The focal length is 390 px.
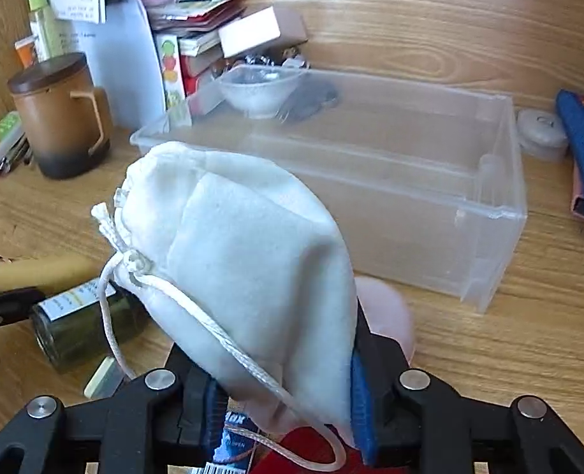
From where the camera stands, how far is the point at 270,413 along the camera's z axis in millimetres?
89

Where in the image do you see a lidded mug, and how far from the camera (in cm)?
(58, 120), 31.5 cm

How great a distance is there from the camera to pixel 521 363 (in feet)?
0.624

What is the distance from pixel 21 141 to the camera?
391mm

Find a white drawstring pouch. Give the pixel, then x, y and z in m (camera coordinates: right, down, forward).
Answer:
(237,263), at (-0.012, 0.006, 0.088)

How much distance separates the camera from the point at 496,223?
0.587 ft

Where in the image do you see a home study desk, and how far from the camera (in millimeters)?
[575,327], 200 millimeters

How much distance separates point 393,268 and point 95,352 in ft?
0.615

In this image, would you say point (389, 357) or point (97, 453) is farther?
point (389, 357)

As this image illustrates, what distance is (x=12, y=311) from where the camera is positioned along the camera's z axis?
18.3 centimetres

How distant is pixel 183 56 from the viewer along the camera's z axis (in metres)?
0.371

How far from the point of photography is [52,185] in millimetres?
352

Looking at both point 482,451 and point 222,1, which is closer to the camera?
point 482,451

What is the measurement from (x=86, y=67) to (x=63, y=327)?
0.871 feet

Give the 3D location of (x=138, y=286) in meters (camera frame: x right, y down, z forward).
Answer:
(-0.036, 0.012, 0.089)

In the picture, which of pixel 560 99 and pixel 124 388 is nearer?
pixel 124 388

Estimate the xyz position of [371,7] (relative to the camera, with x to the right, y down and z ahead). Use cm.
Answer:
(8.8, -24.6, 36.7)

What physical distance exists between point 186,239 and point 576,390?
0.731 feet

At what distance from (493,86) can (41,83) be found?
0.460 metres

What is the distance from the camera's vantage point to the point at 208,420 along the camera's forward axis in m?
0.073
